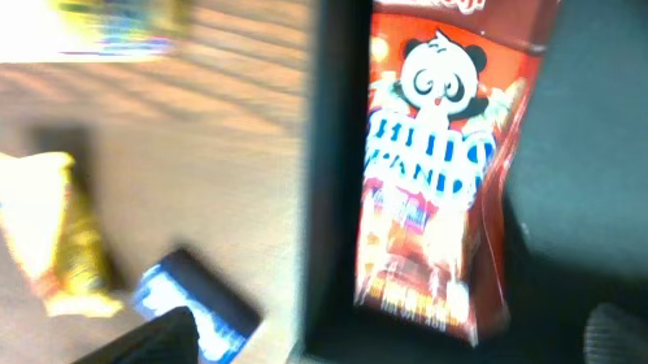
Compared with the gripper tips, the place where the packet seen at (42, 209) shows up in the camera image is higher.
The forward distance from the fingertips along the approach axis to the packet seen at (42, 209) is 16.6 cm.
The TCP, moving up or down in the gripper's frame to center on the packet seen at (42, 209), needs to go 5.7 cm down.
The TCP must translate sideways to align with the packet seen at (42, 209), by 22.4 cm to the left.
